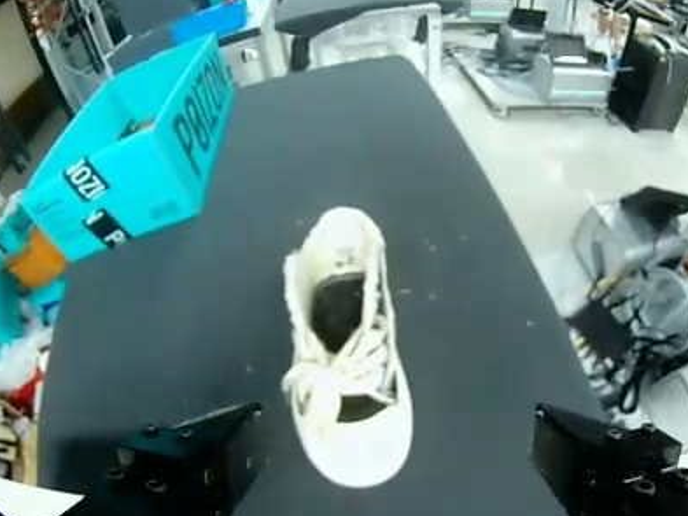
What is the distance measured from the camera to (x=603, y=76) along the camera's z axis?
1545 millimetres

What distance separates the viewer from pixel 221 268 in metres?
0.441

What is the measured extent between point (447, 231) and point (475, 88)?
6.519 feet

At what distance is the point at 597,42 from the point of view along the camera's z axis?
1874 millimetres

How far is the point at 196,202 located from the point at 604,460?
1.774 ft

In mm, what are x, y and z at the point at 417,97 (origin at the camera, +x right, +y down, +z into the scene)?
(122, -292, 613)

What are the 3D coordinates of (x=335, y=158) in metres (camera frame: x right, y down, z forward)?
(-0.015, -0.146, 0.530)

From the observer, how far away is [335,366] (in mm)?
254

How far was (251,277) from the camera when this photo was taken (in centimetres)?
42.4

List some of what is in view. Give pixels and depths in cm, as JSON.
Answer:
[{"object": "shoe", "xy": [345, 359], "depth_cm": 25.6}]

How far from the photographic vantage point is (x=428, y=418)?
0.294 metres

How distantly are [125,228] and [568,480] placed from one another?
0.588 metres

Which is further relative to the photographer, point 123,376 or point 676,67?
point 676,67

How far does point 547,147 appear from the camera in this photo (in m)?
1.609

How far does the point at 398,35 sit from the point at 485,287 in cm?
145.7

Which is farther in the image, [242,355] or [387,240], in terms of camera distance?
[387,240]

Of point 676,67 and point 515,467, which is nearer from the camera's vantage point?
point 515,467

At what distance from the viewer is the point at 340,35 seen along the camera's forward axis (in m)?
1.334
